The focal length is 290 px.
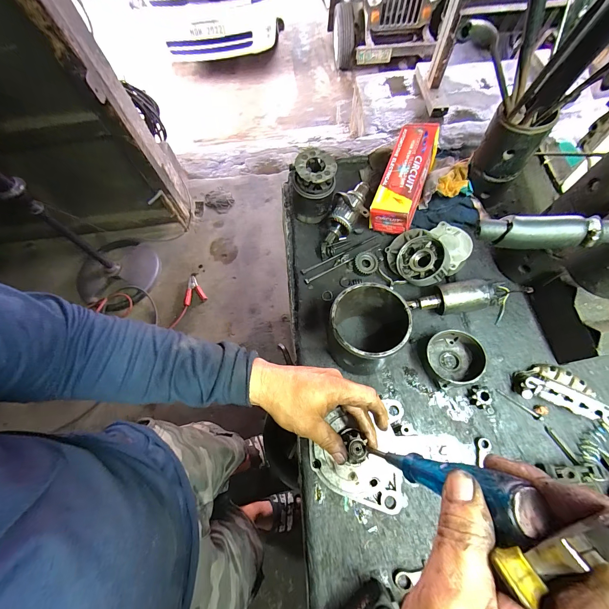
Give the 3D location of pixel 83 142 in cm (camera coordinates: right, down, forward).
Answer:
(-84.4, -62.0, 109.1)

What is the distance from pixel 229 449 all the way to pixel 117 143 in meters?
1.213

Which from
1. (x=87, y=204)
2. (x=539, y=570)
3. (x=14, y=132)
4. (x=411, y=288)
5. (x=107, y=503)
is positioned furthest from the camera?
(x=87, y=204)

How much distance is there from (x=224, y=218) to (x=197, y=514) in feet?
4.897

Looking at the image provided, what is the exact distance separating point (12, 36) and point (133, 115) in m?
0.350

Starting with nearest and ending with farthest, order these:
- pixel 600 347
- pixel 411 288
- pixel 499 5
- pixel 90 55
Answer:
pixel 600 347 → pixel 411 288 → pixel 90 55 → pixel 499 5

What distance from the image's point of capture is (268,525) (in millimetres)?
1007

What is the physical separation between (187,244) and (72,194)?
524mm

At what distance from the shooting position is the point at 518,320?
0.474 m

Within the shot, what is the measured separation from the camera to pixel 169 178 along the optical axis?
1.381 meters

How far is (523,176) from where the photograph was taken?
573 mm

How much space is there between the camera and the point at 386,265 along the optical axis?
1.758 feet

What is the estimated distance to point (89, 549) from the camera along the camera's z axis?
21.2 centimetres

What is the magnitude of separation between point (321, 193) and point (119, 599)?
54.0 centimetres

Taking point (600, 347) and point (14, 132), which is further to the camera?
point (14, 132)

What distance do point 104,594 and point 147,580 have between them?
0.042 m

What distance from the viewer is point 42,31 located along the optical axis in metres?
0.810

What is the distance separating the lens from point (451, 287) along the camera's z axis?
0.458 meters

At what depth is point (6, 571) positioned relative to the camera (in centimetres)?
17.2

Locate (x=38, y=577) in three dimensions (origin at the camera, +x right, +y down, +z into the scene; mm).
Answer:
(-170, 175, 183)

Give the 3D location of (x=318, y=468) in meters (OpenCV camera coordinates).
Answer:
(0.017, 0.205, 0.356)

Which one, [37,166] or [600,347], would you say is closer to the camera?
[600,347]

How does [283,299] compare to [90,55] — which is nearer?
[90,55]
